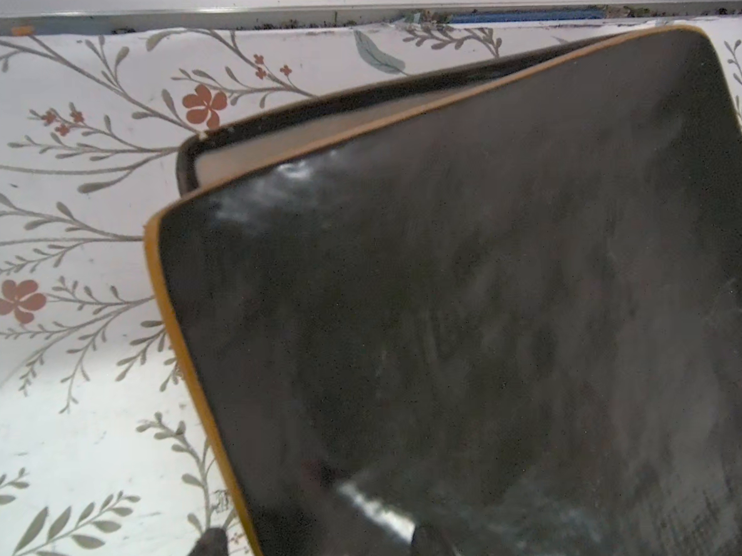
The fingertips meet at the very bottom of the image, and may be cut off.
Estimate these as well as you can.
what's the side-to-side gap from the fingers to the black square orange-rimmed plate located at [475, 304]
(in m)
Right 0.045 meters
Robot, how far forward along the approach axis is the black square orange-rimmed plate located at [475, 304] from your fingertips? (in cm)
4.8 centimeters
